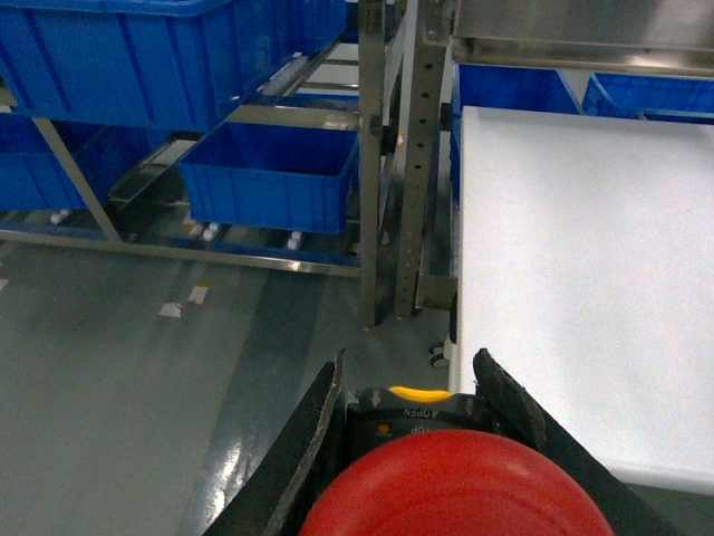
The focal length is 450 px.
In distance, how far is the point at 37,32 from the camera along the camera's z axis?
60.4cm

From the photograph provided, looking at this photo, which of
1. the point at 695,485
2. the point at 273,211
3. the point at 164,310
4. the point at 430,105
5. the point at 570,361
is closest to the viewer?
the point at 695,485

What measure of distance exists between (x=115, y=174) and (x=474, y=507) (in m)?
1.56

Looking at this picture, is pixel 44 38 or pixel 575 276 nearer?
pixel 575 276

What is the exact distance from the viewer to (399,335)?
4.175 ft

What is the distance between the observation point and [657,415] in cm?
35.3

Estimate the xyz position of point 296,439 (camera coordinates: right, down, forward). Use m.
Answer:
(-0.011, 0.025, 0.070)

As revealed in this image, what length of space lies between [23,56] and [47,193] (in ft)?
2.23

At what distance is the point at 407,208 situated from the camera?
3.198 feet

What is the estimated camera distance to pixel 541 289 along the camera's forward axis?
44.2 centimetres

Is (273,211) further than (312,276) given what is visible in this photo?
No

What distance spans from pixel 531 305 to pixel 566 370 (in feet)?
0.24

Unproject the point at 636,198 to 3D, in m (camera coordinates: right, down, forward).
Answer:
(0.321, -0.097, 0.535)

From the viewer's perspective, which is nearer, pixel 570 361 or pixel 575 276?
pixel 570 361

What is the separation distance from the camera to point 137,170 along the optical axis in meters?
1.48

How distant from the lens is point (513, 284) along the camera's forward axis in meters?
0.45

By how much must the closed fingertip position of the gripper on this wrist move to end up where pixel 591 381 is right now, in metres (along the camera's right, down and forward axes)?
(0.178, 0.064, 0.274)

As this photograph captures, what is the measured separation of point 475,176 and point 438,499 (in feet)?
1.76

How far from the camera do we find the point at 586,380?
1.232 ft

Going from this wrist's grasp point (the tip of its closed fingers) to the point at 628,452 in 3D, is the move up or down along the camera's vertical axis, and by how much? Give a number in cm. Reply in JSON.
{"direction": "down", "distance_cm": 10.9}

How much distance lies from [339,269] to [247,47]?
536mm

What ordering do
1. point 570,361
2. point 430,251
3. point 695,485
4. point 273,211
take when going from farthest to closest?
point 273,211 → point 430,251 → point 570,361 → point 695,485

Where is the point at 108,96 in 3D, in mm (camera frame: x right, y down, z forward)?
(-385, -269, 655)

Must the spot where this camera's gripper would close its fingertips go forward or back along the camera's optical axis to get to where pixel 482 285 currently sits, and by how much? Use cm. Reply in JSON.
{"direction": "forward", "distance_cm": 34.6}

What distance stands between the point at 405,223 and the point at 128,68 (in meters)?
0.60

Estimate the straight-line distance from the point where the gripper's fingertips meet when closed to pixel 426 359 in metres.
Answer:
1.15

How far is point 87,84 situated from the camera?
64.6cm
